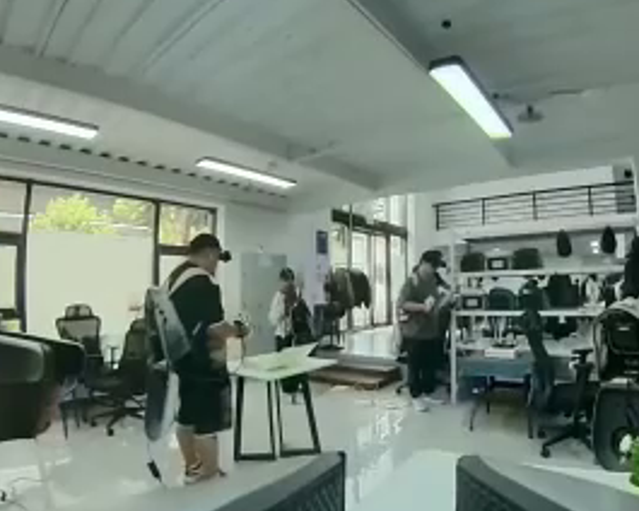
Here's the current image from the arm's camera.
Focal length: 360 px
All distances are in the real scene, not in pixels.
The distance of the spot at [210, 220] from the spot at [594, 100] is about 517 cm.
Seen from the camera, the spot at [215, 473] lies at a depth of 231 cm.
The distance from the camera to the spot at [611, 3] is 142 cm.
